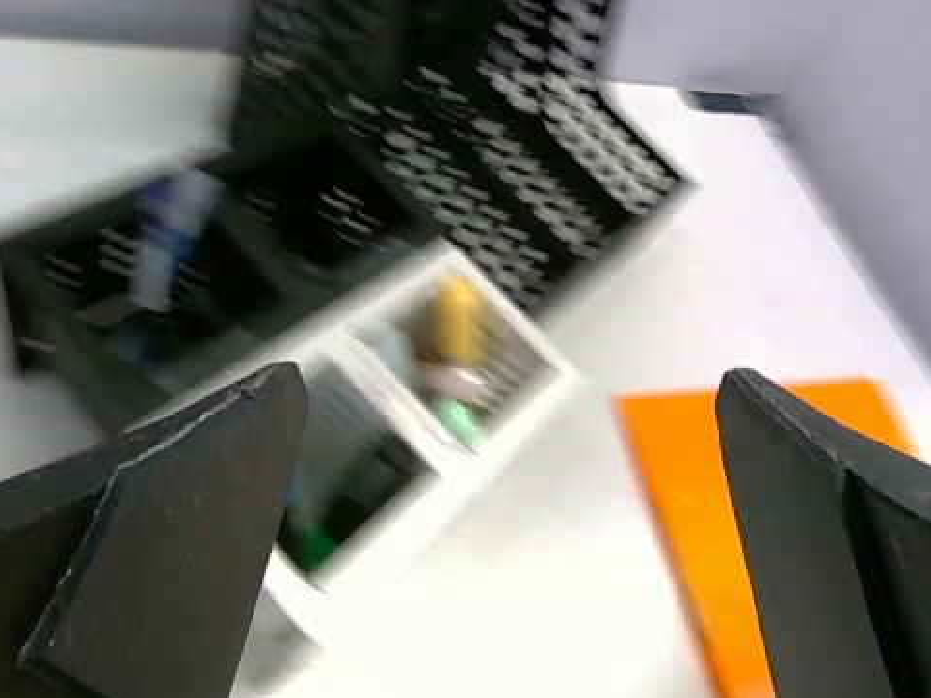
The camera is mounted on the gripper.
What lateral correction lines the TCP up with the low black tray at x=118, y=282 in meters?
=> left 0.197
What is the projected distance from the fingertips to the low black tray at x=118, y=282 along the approach direction in meters? Digits only.
=> 0.152
